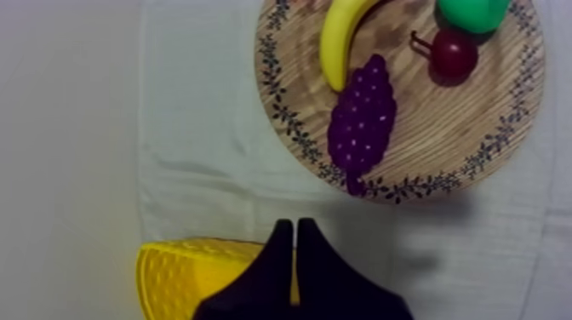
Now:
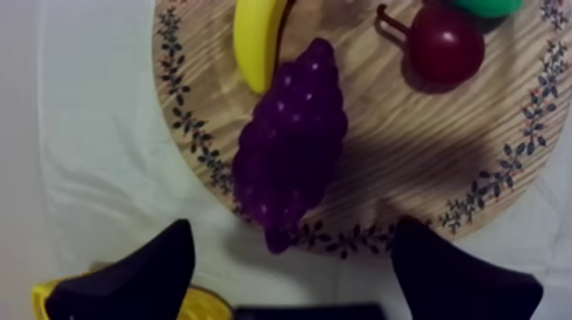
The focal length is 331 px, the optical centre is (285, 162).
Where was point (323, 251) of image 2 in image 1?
[384, 199]
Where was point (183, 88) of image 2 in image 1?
[280, 90]
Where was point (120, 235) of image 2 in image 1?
[215, 210]
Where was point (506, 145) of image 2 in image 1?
[501, 116]
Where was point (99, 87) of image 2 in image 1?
[203, 91]
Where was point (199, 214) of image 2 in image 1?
[289, 183]
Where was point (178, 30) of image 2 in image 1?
[275, 49]
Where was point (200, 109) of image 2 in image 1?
[293, 104]
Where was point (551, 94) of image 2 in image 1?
[528, 79]
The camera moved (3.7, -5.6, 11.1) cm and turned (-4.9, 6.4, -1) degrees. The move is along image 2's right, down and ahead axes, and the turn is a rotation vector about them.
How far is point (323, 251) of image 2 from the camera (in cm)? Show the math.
Same point in image 1: (384, 199)
Lens distortion: small
Corrected for the turn = (384, 199) rotated by (4.9, -6.4, 1) degrees = (344, 171)
Shift in y = 171 − 251 = -80 px
Pixels from centre = 171 − 162 = 9 px
Depth = (focal length × move down − pixels from centre × move ahead) ÷ shift = (331 × (-5.6) − 9 × 11.1) ÷ (-80) = (-1853.6 − 99.9) ÷ (-80) = -1953.5 ÷ (-80) = 24.4 cm
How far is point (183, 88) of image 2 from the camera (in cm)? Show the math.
Same point in image 1: (280, 90)
Lens distortion: too large to triangulate
Depth ≈ 25.4 cm
